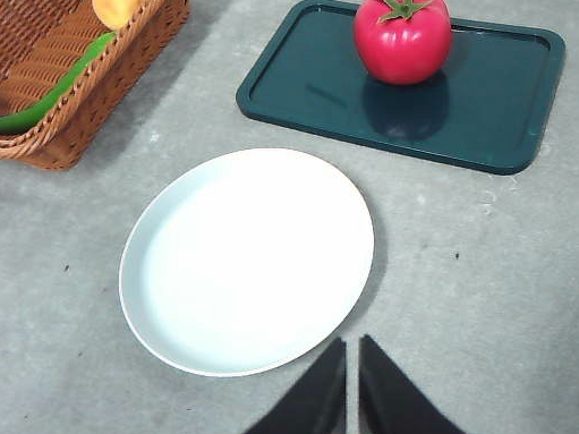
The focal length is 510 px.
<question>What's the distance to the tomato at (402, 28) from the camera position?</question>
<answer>The z-distance from the camera to the tomato at (402, 28) is 0.40m.</answer>
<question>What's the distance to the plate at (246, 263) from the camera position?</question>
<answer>The z-distance from the camera to the plate at (246, 263) is 0.38m.</answer>
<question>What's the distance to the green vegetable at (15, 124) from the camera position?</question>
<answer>The z-distance from the camera to the green vegetable at (15, 124) is 0.44m.</answer>
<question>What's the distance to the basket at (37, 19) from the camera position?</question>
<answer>The z-distance from the camera to the basket at (37, 19) is 0.54m.</answer>
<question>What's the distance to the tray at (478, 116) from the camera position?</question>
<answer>The z-distance from the camera to the tray at (478, 116) is 0.42m.</answer>
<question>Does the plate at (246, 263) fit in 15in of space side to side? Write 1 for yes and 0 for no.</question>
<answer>1</answer>
